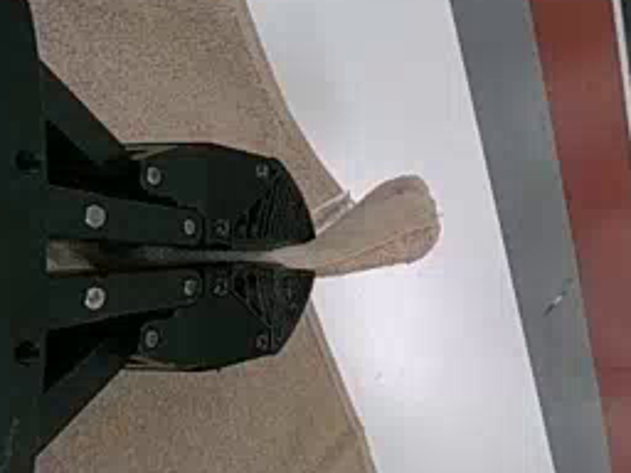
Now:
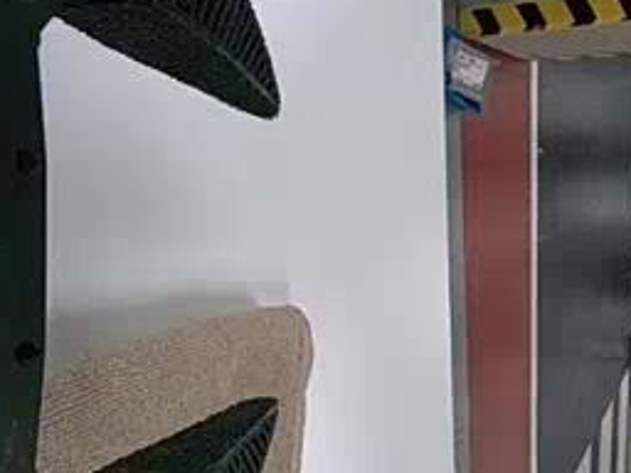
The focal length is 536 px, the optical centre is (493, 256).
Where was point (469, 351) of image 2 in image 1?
[569, 205]
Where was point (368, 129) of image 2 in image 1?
out of view
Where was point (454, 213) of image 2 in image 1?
[529, 59]
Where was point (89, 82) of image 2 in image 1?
out of view
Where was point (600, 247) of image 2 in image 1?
out of view
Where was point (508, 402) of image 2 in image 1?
[620, 256]
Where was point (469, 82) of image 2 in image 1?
out of view
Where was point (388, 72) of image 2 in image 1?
out of view
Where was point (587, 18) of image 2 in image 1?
out of view
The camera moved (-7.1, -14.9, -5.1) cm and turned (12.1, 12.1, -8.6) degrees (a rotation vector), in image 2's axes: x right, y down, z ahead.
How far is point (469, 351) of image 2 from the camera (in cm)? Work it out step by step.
Match in image 1: (569, 205)
Lens distortion: small
Corrected for the turn = (569, 205) rotated by (-12.1, -12.1, 8.6) degrees = (454, 322)
Disparity in y = 322 - 351 = -29 px
Pixels from centre = 322 - 256 = 66 px
Depth = (focal length * move down - pixels from centre * move ahead) / disparity = (536 * (-14.9) - 66 * (-5.1)) / (-29) = (-7986.4 - (-336.6)) / (-29) = -7649.8 / (-29) = 263.8 cm
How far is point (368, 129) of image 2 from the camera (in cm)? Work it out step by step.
Match in image 1: out of view, so can't triangulate
Depth by eye ~ 40.0 cm
